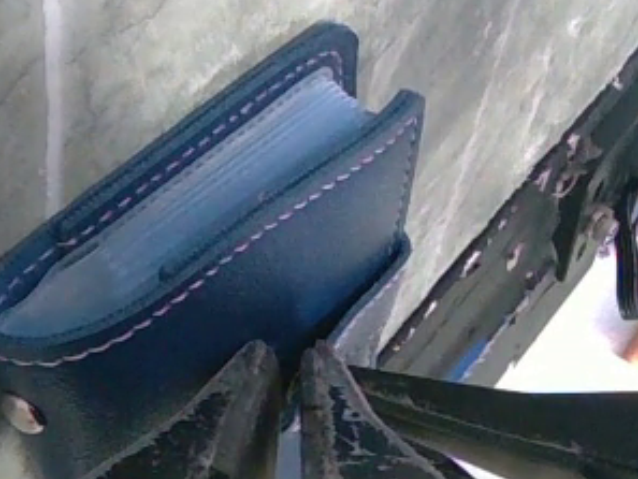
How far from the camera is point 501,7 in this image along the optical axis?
0.655 ft

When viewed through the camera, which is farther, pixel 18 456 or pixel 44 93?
pixel 18 456

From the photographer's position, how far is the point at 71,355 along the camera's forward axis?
0.11 meters

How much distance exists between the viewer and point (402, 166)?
15.1 cm

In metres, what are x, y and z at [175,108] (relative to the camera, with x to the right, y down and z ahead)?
(-0.020, -0.018, 0.127)

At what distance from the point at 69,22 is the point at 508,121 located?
15.7 centimetres

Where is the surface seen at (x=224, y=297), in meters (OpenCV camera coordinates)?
(-0.013, 0.008, 0.127)

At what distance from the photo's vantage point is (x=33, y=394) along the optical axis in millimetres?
114

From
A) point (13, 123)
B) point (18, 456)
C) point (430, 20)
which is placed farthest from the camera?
point (430, 20)

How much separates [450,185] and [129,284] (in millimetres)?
125

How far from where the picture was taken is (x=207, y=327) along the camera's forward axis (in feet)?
0.42

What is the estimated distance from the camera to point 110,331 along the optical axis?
0.11 m

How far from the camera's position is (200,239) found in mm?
124

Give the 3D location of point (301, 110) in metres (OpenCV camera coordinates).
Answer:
(-0.003, -0.019, 0.139)

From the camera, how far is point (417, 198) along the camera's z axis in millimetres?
215

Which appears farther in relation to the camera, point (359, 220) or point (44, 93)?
point (359, 220)

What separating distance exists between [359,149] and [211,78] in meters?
0.02

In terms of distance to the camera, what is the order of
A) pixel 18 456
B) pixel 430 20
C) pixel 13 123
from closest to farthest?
pixel 13 123, pixel 18 456, pixel 430 20

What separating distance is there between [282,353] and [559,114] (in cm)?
15.6

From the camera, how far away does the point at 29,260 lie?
115 mm

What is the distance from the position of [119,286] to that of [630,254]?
0.25 meters

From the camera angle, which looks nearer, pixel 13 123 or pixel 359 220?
pixel 13 123

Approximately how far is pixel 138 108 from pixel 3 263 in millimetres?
26
